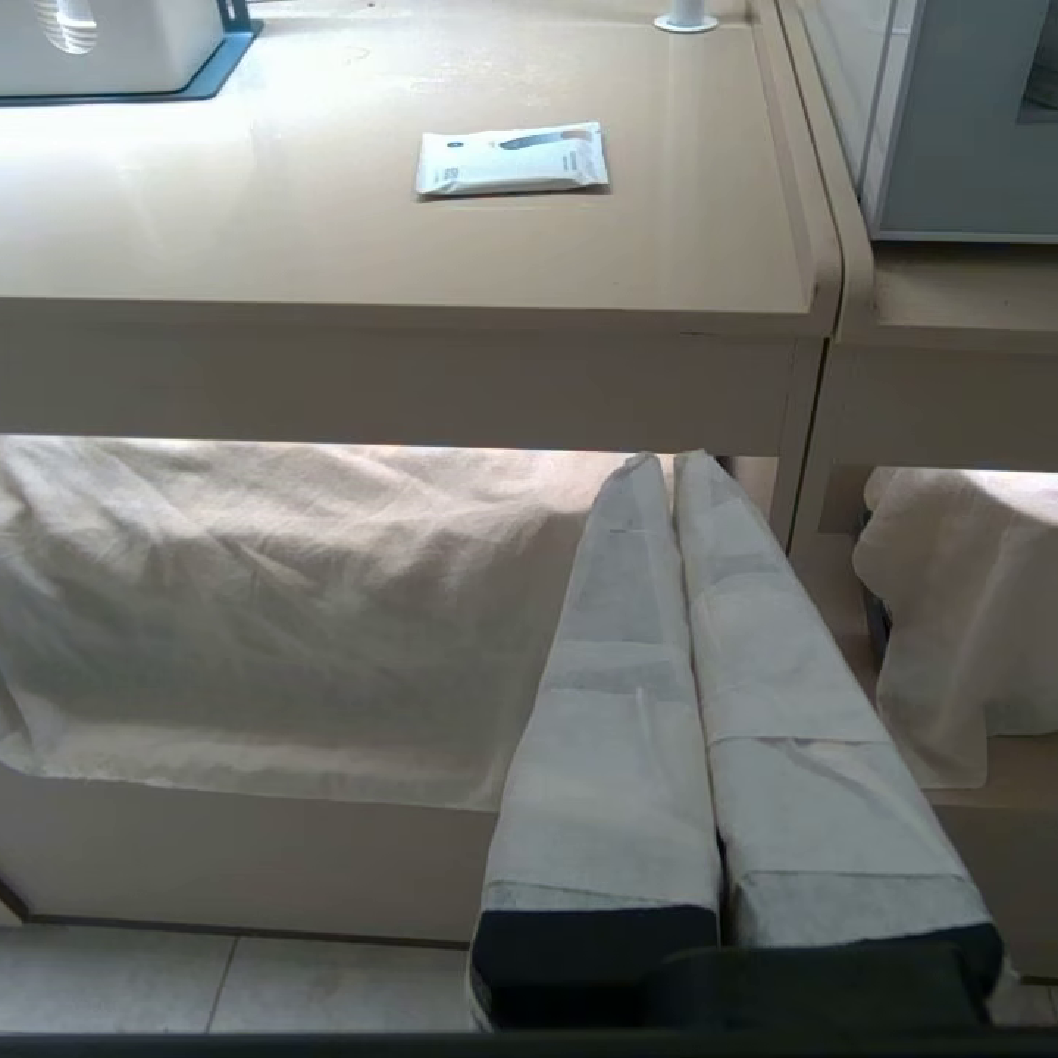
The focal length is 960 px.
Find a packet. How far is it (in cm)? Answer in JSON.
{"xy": [510, 159], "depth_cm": 62.5}
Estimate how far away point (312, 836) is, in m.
0.937
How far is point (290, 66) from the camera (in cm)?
77.3
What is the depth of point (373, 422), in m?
0.559
